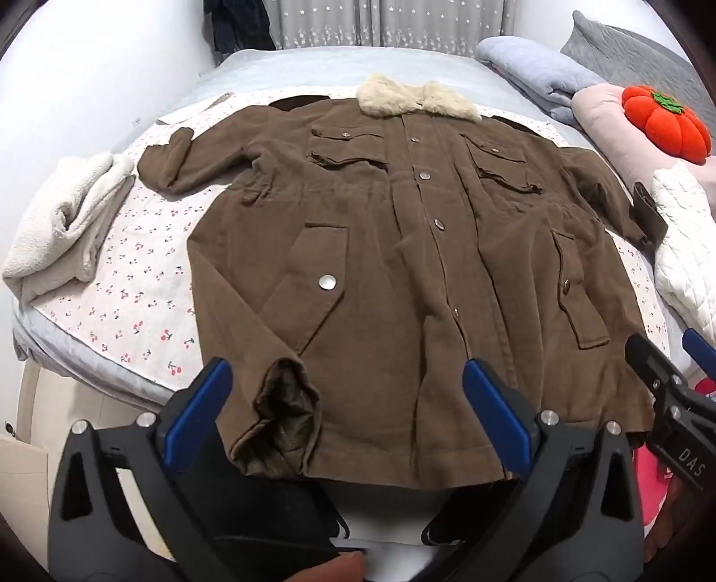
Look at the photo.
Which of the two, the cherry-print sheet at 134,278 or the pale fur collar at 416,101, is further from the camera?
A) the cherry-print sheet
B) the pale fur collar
B
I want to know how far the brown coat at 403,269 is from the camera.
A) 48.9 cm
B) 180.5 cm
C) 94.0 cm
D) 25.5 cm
D
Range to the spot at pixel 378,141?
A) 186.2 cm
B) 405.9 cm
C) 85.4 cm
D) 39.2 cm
D
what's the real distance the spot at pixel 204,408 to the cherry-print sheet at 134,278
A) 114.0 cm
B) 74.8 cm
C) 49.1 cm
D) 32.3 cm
D
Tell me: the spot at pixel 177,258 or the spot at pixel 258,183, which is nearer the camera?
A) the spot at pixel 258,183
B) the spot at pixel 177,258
B
